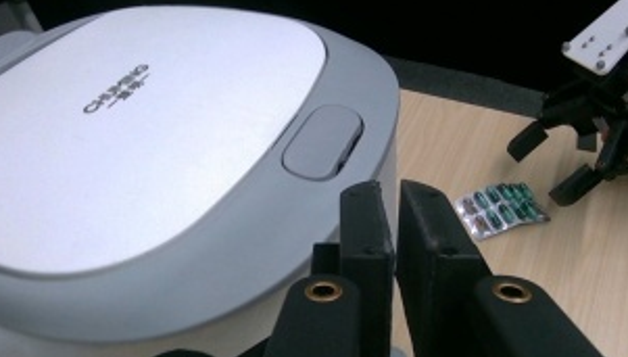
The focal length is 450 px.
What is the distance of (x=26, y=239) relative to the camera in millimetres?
146

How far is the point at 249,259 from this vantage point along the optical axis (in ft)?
0.446

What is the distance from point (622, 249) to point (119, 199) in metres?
0.433

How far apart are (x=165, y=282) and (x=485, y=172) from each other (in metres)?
0.431

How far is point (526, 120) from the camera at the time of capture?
547mm

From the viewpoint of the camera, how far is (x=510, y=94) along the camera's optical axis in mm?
1449

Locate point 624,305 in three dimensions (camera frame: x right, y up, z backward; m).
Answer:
(0.263, -0.108, -0.360)

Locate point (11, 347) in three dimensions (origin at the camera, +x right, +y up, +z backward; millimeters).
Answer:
(-90, -51, -141)

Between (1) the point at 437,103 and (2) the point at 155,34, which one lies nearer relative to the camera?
(2) the point at 155,34

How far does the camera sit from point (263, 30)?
0.744ft

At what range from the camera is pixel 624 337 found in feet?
1.120

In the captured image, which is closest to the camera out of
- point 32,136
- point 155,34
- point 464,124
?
point 32,136

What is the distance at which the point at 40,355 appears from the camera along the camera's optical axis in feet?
0.459

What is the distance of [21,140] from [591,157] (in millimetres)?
524

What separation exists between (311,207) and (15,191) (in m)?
0.102

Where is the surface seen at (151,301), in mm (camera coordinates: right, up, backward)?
(-46, -35, -131)

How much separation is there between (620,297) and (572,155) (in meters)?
0.183

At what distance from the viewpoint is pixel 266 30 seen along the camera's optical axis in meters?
0.227

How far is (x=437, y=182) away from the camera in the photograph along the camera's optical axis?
1.604 feet

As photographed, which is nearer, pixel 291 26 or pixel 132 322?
pixel 132 322

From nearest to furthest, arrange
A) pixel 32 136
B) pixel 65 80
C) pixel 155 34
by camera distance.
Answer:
pixel 32 136 → pixel 65 80 → pixel 155 34

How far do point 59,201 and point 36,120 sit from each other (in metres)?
0.054

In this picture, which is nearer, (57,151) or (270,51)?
(57,151)
